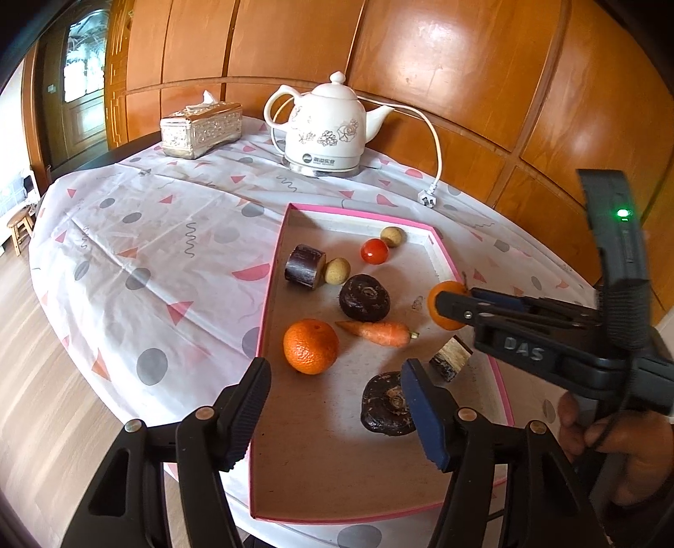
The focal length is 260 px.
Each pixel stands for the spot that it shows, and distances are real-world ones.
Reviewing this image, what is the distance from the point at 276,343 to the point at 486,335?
14.4 centimetres

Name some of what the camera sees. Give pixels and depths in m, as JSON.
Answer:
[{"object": "pink-rimmed tray", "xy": [270, 295], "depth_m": 0.198}, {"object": "patterned tabletop", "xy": [148, 236], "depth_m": 0.246}]

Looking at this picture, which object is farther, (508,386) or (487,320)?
(508,386)

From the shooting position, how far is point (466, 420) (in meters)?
0.068

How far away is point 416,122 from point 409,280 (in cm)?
37.2

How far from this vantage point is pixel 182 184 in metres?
0.338

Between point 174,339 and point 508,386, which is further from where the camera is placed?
point 508,386

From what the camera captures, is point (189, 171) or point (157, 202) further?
point (189, 171)

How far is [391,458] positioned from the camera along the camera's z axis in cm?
14.7

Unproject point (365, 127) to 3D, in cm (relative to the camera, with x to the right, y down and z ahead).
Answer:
(5.2, -28.8, 38.1)

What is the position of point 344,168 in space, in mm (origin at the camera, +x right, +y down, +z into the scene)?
(17, -222, 423)

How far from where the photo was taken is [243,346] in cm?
18.5

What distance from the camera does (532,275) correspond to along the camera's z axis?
14.11 inches

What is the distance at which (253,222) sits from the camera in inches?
11.55

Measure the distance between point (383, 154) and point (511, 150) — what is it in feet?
0.898

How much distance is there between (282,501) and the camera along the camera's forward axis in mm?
116

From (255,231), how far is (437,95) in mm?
433

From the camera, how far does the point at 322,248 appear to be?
27.7 cm
